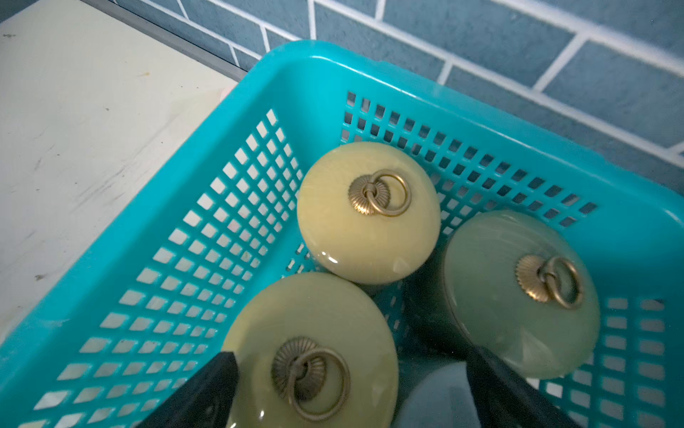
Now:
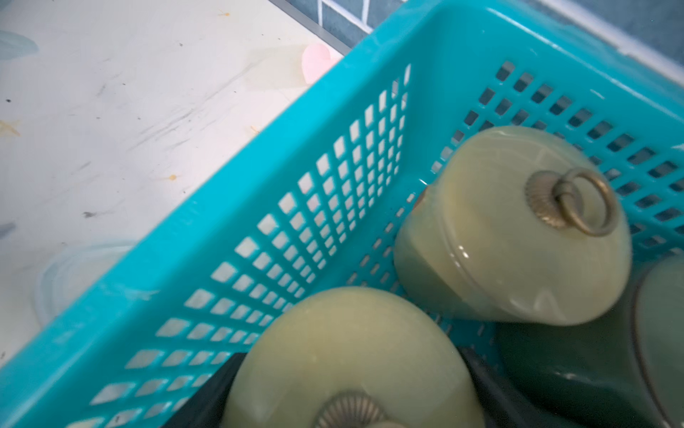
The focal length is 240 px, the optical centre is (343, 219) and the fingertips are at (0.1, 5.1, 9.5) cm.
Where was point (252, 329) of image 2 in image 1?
[182, 340]
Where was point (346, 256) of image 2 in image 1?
[274, 263]
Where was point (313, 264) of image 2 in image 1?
[235, 277]
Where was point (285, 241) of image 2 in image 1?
[191, 264]
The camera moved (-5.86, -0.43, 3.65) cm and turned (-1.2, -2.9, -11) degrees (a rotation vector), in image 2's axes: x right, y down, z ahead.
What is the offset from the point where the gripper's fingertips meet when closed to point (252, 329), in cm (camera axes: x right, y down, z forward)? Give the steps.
In image 1: (182, 340)
Lens distortion: small
Corrected for the turn = (182, 340) rotated by (1.2, 2.9, 11) degrees = (182, 300)
Disparity in x = 182 - 252 = -70 px
Pixels from centre = 182 - 343 = -161 px
Depth = (focal length * move right - pixels from centre * move ahead) / disparity = (240 * (-5.86) - (-161) * 3.65) / (-70) = (-1406.4 - (-587.65)) / (-70) = -818.75 / (-70) = 11.7 cm
Right of the camera ≈ -4.5 cm
Down from the camera ≈ 5.0 cm
From the fingertips = (right, down, depth) - fingertips = (-4.5, 5.0, 11.7) - (0.1, 5.1, 9.5) = (-4.6, -0.1, 2.2) cm
Would closing now pinch that exact spot? no
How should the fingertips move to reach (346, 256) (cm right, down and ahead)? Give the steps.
In image 1: (274, 263)
Lens distortion: small
Corrected for the turn = (274, 263) rotated by (1.2, 2.9, 11) degrees = (281, 245)
Disparity in x = 281 - 346 = -65 px
Pixels from centre = 281 - 343 = -62 px
Depth = (focal length * move right - pixels from centre * move ahead) / disparity = (240 * (-5.86) - (-62) * 3.65) / (-65) = (-1406.4 - (-226.3)) / (-65) = -1180.1 / (-65) = 18.2 cm
Right of the camera ≈ 0.2 cm
Down from the camera ≈ 2.6 cm
From the fingertips = (right, down, depth) - fingertips = (0.2, 2.6, 18.2) - (0.1, 5.1, 9.5) = (0.1, -2.5, 8.7) cm
Would closing now pinch that exact spot? no
